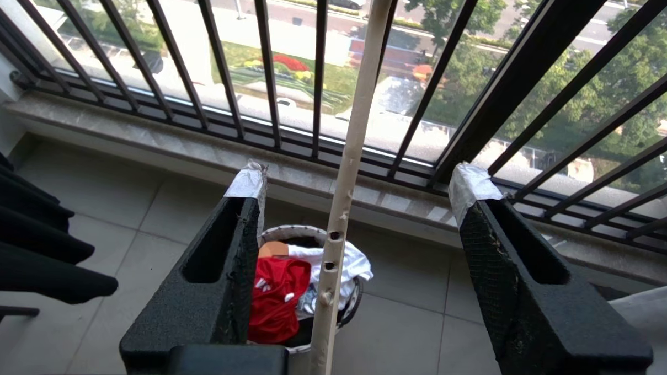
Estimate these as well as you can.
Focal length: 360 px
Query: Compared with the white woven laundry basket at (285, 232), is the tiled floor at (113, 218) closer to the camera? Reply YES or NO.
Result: NO
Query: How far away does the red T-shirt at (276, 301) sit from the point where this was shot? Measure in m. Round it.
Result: approximately 0.91 metres
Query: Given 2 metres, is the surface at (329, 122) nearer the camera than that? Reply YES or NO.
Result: YES
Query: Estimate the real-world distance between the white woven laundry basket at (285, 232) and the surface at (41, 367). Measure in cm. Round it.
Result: approximately 94 centimetres
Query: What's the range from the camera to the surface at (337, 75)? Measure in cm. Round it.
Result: approximately 86 centimetres
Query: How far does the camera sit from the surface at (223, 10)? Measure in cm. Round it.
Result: approximately 76 centimetres
